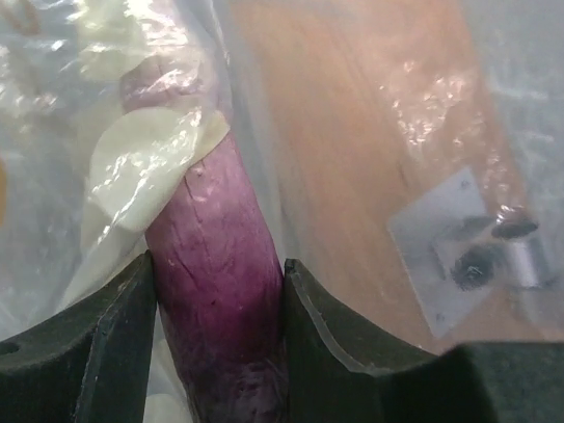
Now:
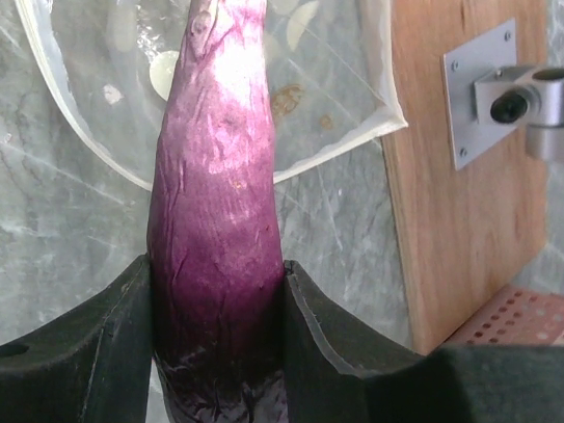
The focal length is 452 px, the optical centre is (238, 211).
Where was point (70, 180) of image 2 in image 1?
out of view
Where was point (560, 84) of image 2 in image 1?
[525, 243]
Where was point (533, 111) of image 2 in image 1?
[502, 272]
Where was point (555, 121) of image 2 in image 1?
[532, 280]
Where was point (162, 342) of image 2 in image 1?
moved
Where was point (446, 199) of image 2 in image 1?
hidden
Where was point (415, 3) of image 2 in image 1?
[340, 175]
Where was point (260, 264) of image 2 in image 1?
moved
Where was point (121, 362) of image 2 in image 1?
on the gripper
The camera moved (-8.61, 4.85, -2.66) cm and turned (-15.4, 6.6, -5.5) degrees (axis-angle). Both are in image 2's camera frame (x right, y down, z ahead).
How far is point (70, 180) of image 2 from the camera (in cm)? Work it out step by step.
Same point in image 1: out of view, so can't triangulate
Depth by eye ≈ 23.2 cm
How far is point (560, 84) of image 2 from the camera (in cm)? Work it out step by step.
Same point in image 1: (525, 243)
Lens distortion: small
With the camera's turn undone = (525, 243) rotated by (15.4, -6.6, 5.5) degrees = (460, 146)
Shift in x = 460 - 560 = -100 px
Pixels from centre = 460 - 238 = 222 px
Depth = (focal length · move right - pixels from centre · move ahead) / shift = (452 · (-8.61) - 222 · (-2.66)) / (-100) = (-3891.72 - (-590.52)) / (-100) = -3301.2 / (-100) = 33.0 cm
